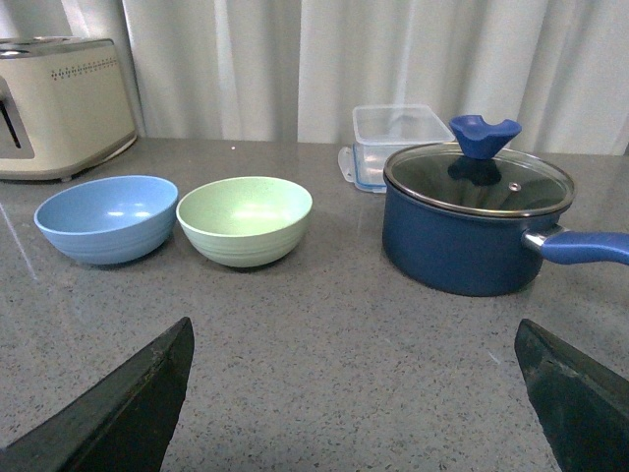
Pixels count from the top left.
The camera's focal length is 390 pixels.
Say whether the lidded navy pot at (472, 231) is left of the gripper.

no

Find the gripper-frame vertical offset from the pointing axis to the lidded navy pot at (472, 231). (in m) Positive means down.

0.078

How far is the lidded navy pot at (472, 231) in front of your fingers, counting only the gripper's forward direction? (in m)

0.195

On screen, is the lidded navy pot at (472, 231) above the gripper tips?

yes

